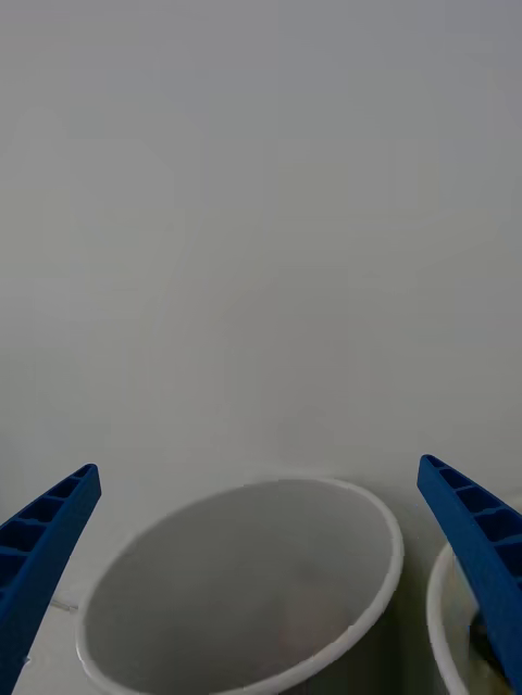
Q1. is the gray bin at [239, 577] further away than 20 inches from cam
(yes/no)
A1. No

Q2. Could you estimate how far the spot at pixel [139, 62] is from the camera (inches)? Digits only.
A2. 13.7

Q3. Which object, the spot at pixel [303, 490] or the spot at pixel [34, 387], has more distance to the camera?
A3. spot at pixel [34, 387]

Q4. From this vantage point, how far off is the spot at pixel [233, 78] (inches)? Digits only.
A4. 12.1

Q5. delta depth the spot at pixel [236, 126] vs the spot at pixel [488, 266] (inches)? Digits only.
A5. 2.7

